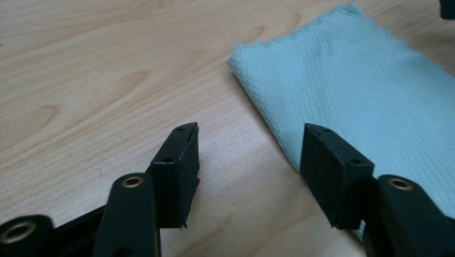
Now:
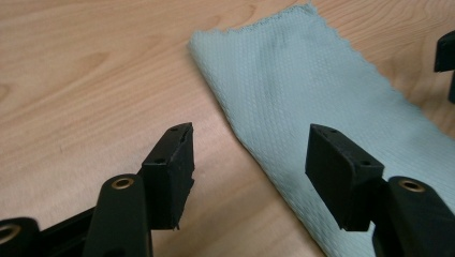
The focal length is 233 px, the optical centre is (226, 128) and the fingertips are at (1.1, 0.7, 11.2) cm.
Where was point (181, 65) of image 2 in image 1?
[223, 81]
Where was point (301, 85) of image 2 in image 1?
[356, 97]
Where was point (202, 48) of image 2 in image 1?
[245, 62]
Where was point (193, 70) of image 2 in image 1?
[236, 86]
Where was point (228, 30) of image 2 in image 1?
[269, 41]
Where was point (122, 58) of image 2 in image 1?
[163, 75]
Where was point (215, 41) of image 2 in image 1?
[257, 54]
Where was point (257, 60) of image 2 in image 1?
[302, 72]
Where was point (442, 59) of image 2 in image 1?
out of view
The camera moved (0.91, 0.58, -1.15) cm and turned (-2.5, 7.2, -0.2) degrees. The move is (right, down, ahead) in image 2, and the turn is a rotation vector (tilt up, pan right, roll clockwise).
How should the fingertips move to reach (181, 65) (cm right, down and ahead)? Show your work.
Match in image 1: (223, 81)
Lens distortion: small
Without the rotation = (223, 81) rotated by (2.5, -7.2, 0.2) degrees = (194, 70)
Parallax in x = 194 - 181 = 13 px
Pixels from centre = 194 - 226 = -32 px
Depth = (focal length * move right - pixels from centre * move ahead) / parallax = (233 * 0.91 - (-32) * (-1.15)) / 13 = (212.03 - 36.8) / 13 = 175.23 / 13 = 13.5 cm
Right of the camera = (x - centre x) * depth / focal length = (181 - 226) * 13.5 / 233 = -2.6 cm
Down from the camera = (y - centre y) * depth / focal length = (65 - 128) * 13.5 / 233 = -3.7 cm
From the fingertips = (right, down, depth) - fingertips = (-2.6, -3.7, 13.5) - (1.1, 0.7, 11.2) = (-3.7, -4.4, 2.3) cm
If I closed now, would that point be between the fingertips? no
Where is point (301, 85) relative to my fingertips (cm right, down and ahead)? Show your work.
Match in image 1: (356, 97)
Lens distortion: small
Without the rotation = (356, 97) rotated by (2.5, -7.2, 0.2) degrees = (321, 89)
Parallax in x = 321 - 301 = 20 px
Pixels from centre = 321 - 226 = 95 px
Depth = (focal length * move right - pixels from centre * move ahead) / parallax = (233 * 0.91 - 95 * (-1.15)) / 20 = (212.03 - (-109.25)) / 20 = 321.28 / 20 = 16.1 cm
Right of the camera = (x - centre x) * depth / focal length = (301 - 226) * 16.1 / 233 = 5.2 cm
Down from the camera = (y - centre y) * depth / focal length = (85 - 128) * 16.1 / 233 = -3.0 cm
From the fingertips = (right, down, depth) - fingertips = (5.2, -3.0, 16.1) - (1.1, 0.7, 11.2) = (4.1, -3.7, 4.9) cm
If I closed now, would that point be between the fingertips? no
